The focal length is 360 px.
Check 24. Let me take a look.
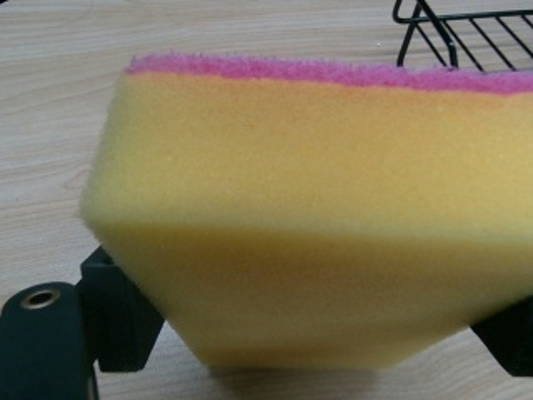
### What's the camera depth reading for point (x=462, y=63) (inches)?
The depth at point (x=462, y=63) is 9.5 inches.

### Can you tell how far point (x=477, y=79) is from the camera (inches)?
Point (x=477, y=79) is at a depth of 1.8 inches.

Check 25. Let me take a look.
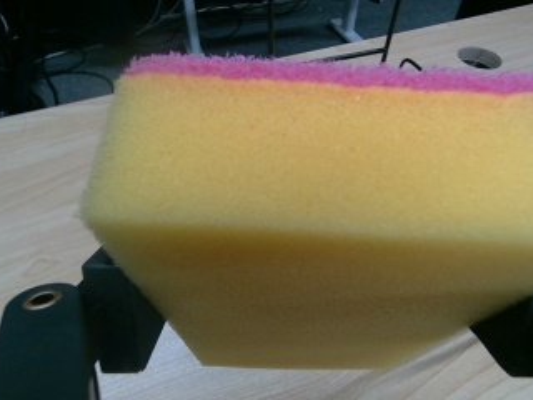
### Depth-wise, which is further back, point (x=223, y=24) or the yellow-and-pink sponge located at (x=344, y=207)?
Depth comparison of point (x=223, y=24) and the yellow-and-pink sponge located at (x=344, y=207): the farther is point (x=223, y=24).

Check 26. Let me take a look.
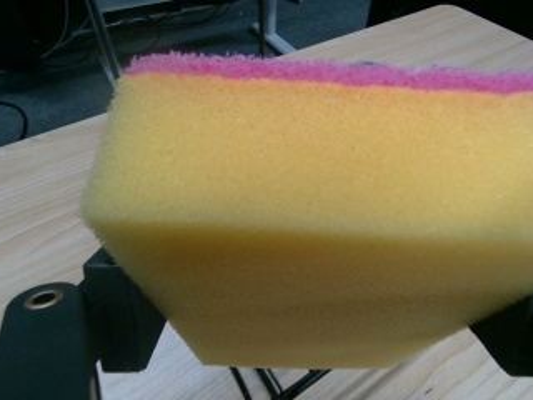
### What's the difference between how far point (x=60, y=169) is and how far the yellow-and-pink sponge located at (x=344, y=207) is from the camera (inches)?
Seen from the camera, point (x=60, y=169) lies further off than the yellow-and-pink sponge located at (x=344, y=207) by about 10.7 inches.

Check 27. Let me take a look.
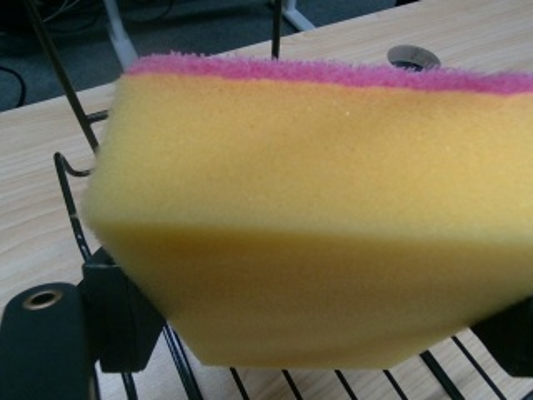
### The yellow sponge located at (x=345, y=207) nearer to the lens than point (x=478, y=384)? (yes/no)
yes

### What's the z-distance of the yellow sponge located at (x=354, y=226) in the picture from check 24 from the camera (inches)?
The distance between the lens and the yellow sponge located at (x=354, y=226) in the picture from check 24 is 1.6 inches.

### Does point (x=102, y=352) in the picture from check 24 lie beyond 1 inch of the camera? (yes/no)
yes

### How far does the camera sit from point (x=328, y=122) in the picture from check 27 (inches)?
Measured from the camera, point (x=328, y=122) in the picture from check 27 is 1.7 inches away.

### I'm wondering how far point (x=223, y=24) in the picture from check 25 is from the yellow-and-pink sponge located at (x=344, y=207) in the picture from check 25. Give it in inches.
In the real scene, the yellow-and-pink sponge located at (x=344, y=207) in the picture from check 25 and point (x=223, y=24) in the picture from check 25 are separated by 79.1 inches, point to point.

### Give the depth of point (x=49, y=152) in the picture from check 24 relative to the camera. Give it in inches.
Measured from the camera, point (x=49, y=152) in the picture from check 24 is 7.5 inches away.

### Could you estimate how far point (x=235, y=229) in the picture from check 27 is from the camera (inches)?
The camera's distance to point (x=235, y=229) in the picture from check 27 comes out to 1.5 inches.

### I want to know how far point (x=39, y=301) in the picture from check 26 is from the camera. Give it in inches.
Looking through the camera, point (x=39, y=301) in the picture from check 26 is about 2.7 inches away.

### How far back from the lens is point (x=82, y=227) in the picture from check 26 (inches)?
The picture puts point (x=82, y=227) in the picture from check 26 at a depth of 10.8 inches.

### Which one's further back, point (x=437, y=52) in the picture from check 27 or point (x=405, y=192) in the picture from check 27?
Between point (x=437, y=52) in the picture from check 27 and point (x=405, y=192) in the picture from check 27, the object deeper in the scene is point (x=437, y=52) in the picture from check 27.

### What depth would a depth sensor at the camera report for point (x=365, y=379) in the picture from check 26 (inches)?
The depth at point (x=365, y=379) in the picture from check 26 is 8.4 inches.

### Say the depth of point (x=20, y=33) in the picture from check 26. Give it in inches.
The camera sees point (x=20, y=33) in the picture from check 26 at a depth of 44.1 inches.

